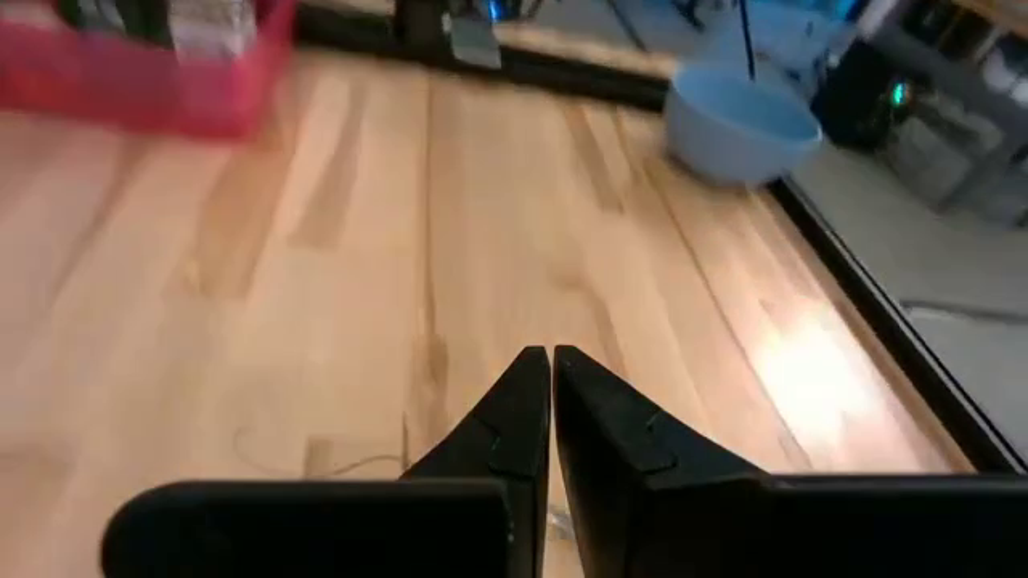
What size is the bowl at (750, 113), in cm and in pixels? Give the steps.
Physical size: about 13.3 cm
Edges: (665, 101), (802, 160)
Apparent size = sqrt((802 - 665)^2 + (160 - 101)^2) = 149 px
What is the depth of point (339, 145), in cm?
40.9
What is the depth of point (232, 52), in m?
0.35
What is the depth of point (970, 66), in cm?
280.7
